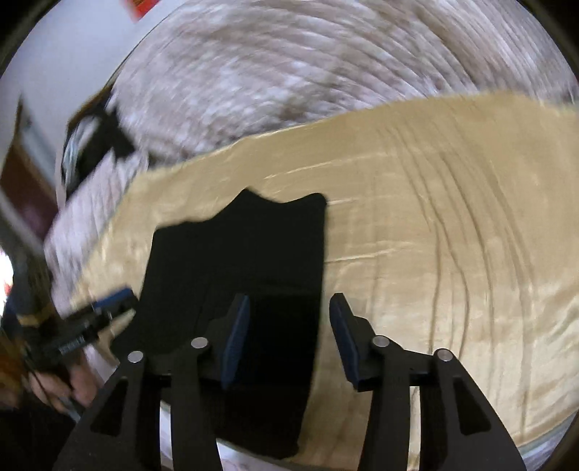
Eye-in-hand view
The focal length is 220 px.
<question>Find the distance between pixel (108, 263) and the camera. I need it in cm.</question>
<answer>Approximately 36.3 centimetres</answer>
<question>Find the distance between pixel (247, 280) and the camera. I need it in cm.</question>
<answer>Approximately 17.6 centimetres</answer>
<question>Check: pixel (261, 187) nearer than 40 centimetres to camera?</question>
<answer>Yes</answer>
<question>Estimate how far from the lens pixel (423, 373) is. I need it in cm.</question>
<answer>Approximately 5.9 centimetres</answer>
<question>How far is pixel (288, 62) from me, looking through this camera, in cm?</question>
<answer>Approximately 33.0 centimetres</answer>
